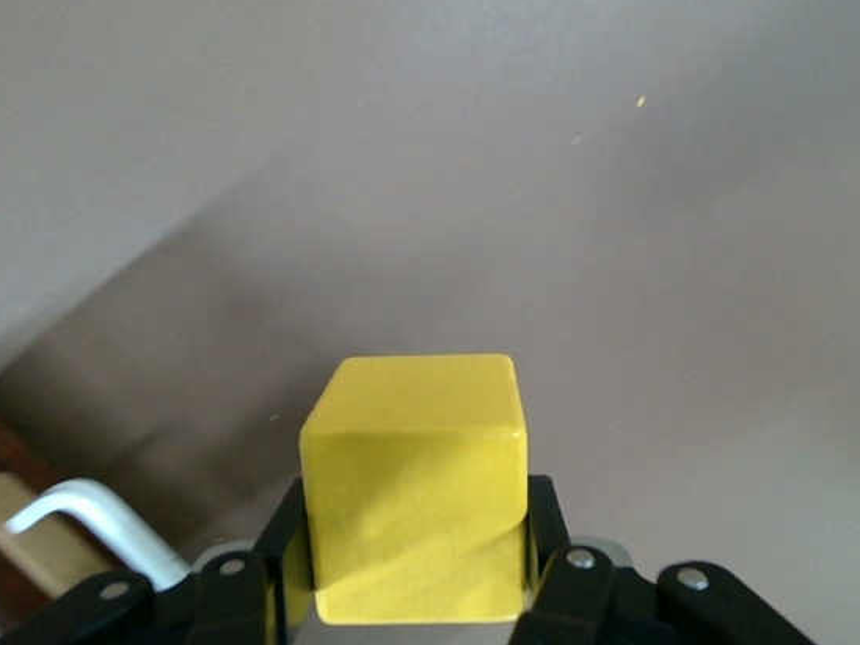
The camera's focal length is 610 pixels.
How much jaw opening does the block seen at [413, 485] require, in cm? Return JSON.
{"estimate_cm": 5.0}
Which one is more distant from the lens: the handle seen at [91, 517] or the block seen at [413, 485]? Return JSON.
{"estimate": "handle"}
